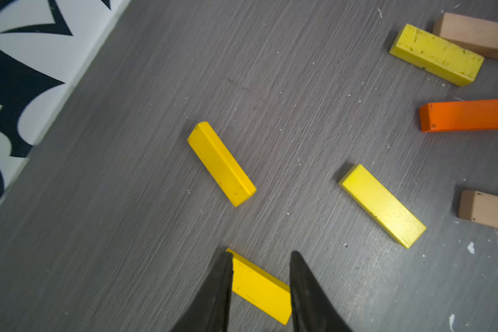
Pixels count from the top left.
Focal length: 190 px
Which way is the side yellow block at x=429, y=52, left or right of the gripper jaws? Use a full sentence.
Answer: The lateral correction needed for the side yellow block at x=429, y=52 is to the right.
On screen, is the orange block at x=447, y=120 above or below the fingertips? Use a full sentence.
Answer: The orange block at x=447, y=120 appears above the fingertips in the photo.
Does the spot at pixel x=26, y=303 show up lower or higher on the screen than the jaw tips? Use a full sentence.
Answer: In the photo, the spot at pixel x=26, y=303 appears lower than the jaw tips.
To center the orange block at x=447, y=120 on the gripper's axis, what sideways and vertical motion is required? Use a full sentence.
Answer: In its own frame, the gripper should go toward the orange block at x=447, y=120 by 20.4 centimeters right and 3.0 centimeters up.
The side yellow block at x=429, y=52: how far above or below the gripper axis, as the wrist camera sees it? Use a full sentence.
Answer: The gripper's vertical error to the side yellow block at x=429, y=52, expressed in its own frame, is 9.2 centimeters up.
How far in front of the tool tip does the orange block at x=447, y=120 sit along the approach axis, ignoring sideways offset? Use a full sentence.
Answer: The approach-axis offset between the TCP and the orange block at x=447, y=120 is 13.3 centimeters.
